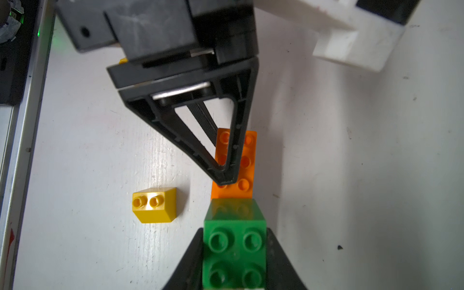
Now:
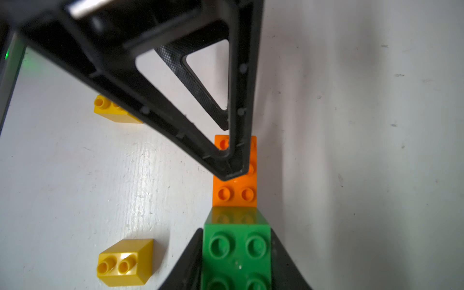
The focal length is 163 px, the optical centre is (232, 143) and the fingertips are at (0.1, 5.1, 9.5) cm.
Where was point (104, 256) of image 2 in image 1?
[137, 195]
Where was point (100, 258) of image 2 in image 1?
[134, 196]
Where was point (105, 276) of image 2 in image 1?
[138, 210]
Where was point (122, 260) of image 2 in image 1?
[152, 197]
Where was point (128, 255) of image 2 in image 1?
[157, 195]
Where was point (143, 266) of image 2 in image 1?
[169, 206]
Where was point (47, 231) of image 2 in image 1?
[87, 181]
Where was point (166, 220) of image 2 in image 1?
[186, 171]
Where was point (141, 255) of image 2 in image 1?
[167, 196]
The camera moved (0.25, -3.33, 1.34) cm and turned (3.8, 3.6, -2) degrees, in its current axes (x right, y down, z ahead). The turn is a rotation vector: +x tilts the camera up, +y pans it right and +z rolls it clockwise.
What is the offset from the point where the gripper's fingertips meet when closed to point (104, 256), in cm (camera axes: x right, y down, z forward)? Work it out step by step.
Match in image 1: (137, 195)
Lens distortion: small
With the camera's turn undone = (137, 195) rotated by (-3.8, -3.6, 2) degrees = (118, 206)
Disparity in y = 206 − 256 = -50 px
Pixels from centre = 206 − 143 = 63 px
Depth = (focal length × move down − pixels from centre × move ahead) / disparity = (163 × (-3.33) − 63 × 1.34) / (-50) = (-542.79 − 84.42) / (-50) = -627.21 / (-50) = 12.5 cm
Right of the camera ≈ -9.8 cm
Down from the camera ≈ 8.1 cm
From the fingertips = (right, down, depth) − fingertips = (-9.8, 8.1, 12.5) − (0.1, 5.1, 9.5) = (-9.9, 3.0, 3.0) cm
Would closing now pinch that exact spot? no
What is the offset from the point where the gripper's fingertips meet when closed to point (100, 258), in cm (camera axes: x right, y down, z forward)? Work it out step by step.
Match in image 1: (134, 196)
Lens distortion: small
With the camera's turn undone = (134, 196) rotated by (-3.8, -3.6, 2) degrees = (115, 207)
Disparity in y = 207 − 258 = -51 px
Pixels from centre = 207 − 143 = 64 px
Depth = (focal length × move down − pixels from centre × move ahead) / disparity = (163 × (-3.33) − 64 × 1.34) / (-51) = (-542.79 − 85.76) / (-51) = -628.55 / (-51) = 12.3 cm
Right of the camera ≈ -10.0 cm
Down from the camera ≈ 8.2 cm
From the fingertips = (right, down, depth) − fingertips = (-10.0, 8.2, 12.3) − (0.1, 5.1, 9.5) = (-10.1, 3.1, 2.8) cm
Would closing now pinch that exact spot? no
